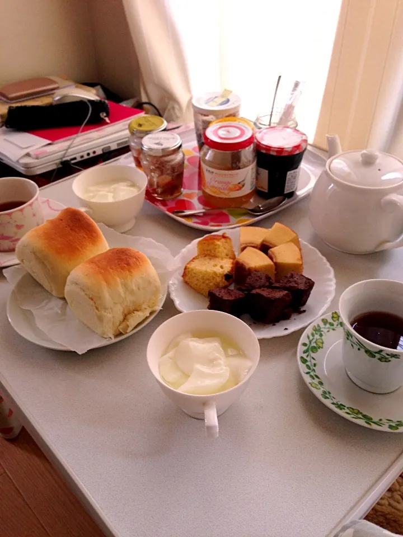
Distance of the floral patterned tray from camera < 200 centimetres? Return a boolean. True
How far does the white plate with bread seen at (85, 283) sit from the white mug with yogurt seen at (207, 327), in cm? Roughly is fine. About 14 centimetres, straight-line.
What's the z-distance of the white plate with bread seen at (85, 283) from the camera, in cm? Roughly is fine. Its depth is about 71 centimetres.
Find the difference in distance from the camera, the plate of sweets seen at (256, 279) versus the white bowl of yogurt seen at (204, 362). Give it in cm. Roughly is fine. Roughly 10 centimetres farther from the camera.
